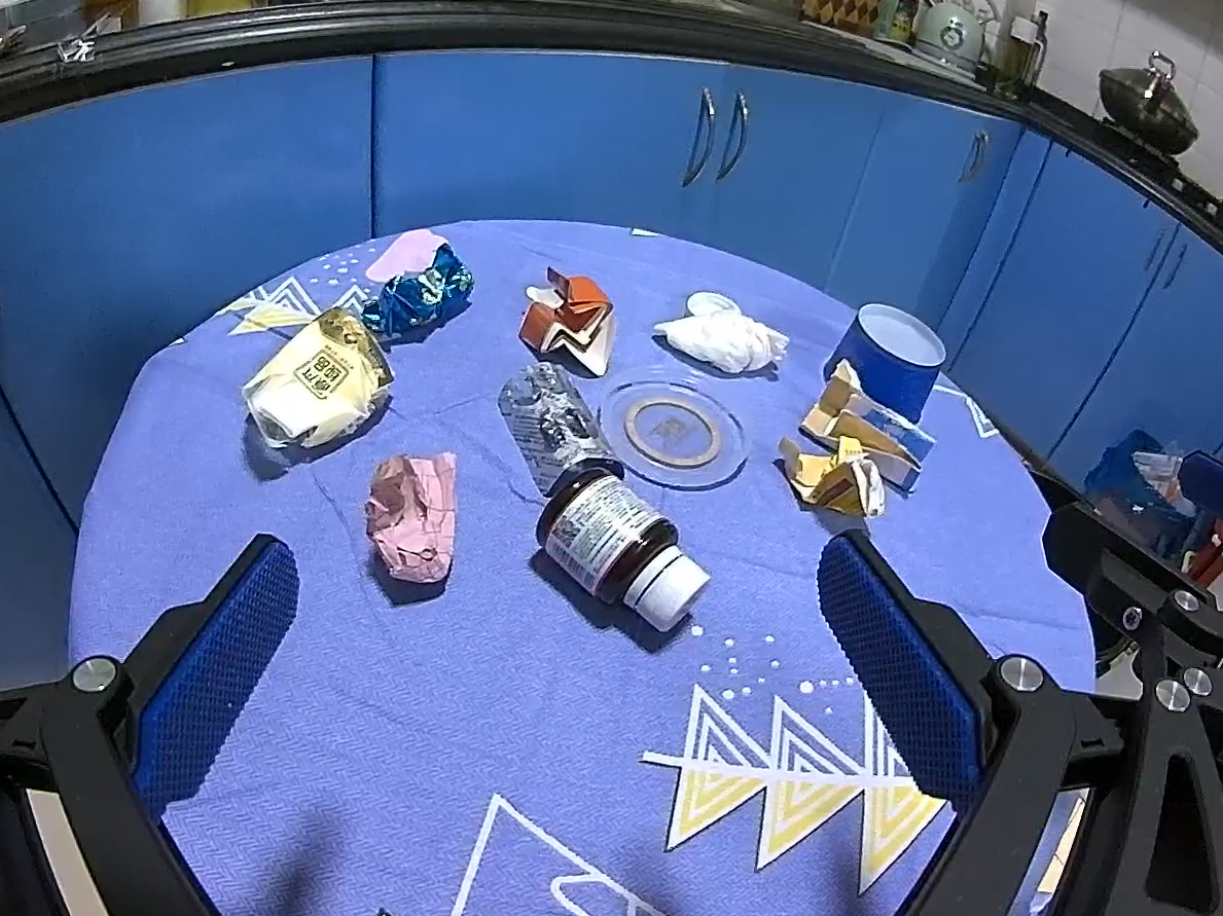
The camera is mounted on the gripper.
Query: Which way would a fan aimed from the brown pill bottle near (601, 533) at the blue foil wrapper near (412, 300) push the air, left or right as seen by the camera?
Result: left
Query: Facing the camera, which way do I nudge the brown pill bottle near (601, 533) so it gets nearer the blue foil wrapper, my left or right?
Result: right
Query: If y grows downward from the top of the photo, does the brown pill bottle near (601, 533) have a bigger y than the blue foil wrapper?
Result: yes
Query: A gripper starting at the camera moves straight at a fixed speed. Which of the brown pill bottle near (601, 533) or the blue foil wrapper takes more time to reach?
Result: the blue foil wrapper
